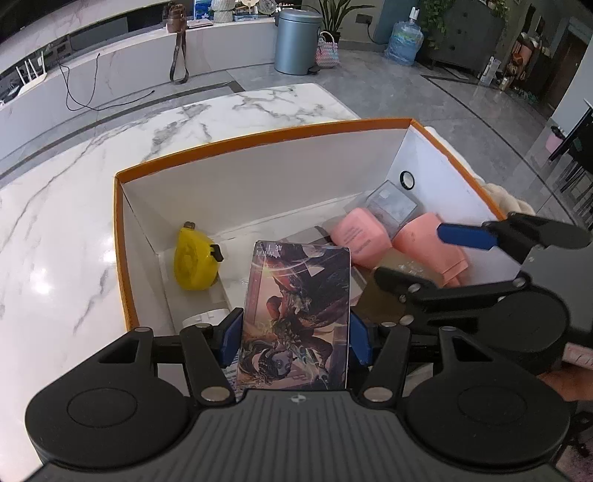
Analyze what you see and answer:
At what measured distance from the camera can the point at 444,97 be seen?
1.62 metres

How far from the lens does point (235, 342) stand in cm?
12.0

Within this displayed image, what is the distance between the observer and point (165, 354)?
0.09 meters

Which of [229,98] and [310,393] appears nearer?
[310,393]

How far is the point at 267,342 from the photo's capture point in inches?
5.16

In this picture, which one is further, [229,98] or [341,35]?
[341,35]

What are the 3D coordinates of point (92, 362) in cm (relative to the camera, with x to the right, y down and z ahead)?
(-6.1, 3.4, 6.0)

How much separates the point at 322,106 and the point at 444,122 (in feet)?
4.34

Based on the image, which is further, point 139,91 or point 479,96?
point 479,96

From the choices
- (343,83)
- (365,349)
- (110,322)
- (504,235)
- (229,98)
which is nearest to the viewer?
(365,349)

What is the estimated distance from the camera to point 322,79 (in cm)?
141.7

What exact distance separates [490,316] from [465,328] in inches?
0.54

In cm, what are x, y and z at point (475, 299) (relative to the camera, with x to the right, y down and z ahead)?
(8.9, 2.6, 11.7)

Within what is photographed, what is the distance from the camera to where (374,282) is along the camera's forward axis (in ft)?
0.65

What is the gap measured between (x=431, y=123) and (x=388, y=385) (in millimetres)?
1631

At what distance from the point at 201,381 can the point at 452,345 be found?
0.08 meters

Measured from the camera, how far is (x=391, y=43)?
180.3 centimetres

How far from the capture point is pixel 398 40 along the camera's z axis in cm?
172.2

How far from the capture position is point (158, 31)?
1.05 meters

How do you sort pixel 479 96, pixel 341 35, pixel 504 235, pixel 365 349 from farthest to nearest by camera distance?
1. pixel 479 96
2. pixel 341 35
3. pixel 504 235
4. pixel 365 349

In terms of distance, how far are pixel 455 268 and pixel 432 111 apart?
5.265 ft

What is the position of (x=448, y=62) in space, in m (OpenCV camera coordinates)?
(1.504, -1.837, 2.001)

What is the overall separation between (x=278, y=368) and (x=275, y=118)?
39.7 centimetres
